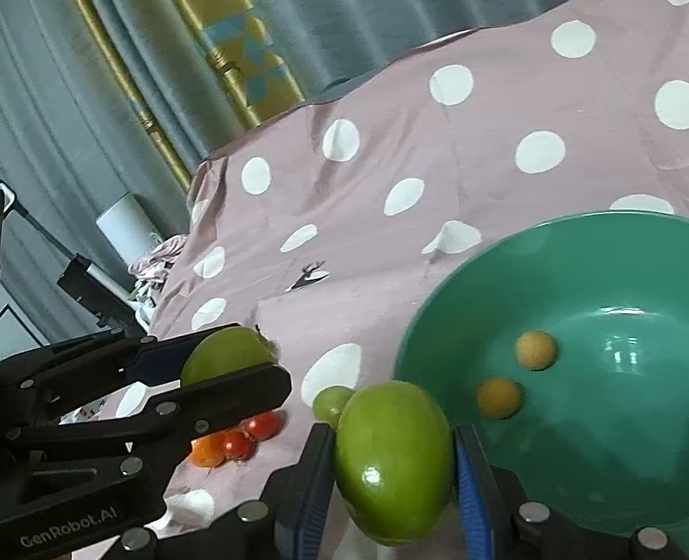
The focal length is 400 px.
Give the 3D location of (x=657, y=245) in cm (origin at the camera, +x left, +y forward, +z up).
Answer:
(-18.6, 18.8, 2.8)

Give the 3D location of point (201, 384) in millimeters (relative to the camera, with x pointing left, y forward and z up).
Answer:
(49, 127, -34)

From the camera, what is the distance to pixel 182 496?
1.026 ft

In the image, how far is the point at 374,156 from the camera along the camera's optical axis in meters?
0.622

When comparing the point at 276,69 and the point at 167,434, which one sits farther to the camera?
the point at 276,69

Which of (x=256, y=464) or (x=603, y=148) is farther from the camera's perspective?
(x=603, y=148)

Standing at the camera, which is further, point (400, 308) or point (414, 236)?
point (414, 236)

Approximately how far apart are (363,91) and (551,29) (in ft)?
1.029

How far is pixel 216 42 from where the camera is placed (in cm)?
93.3

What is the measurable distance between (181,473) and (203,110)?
1.043 m

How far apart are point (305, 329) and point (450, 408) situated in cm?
23.0

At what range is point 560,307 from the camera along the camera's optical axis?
0.244 meters

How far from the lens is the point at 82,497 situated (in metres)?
0.073

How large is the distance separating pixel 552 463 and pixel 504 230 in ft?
0.857

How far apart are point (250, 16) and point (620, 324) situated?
1168mm

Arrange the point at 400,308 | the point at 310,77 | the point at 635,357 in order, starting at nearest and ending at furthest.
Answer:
the point at 635,357 < the point at 400,308 < the point at 310,77

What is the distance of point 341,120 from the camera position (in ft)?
2.068

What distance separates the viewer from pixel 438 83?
550 mm

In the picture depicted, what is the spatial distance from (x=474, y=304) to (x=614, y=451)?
12.5 cm

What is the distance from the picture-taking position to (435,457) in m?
0.094

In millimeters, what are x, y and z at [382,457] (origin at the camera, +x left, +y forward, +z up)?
(-9, 93, -44)

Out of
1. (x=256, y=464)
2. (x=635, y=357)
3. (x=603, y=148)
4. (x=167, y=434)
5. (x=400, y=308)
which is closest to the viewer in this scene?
(x=167, y=434)

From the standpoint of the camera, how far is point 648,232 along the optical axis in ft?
0.625
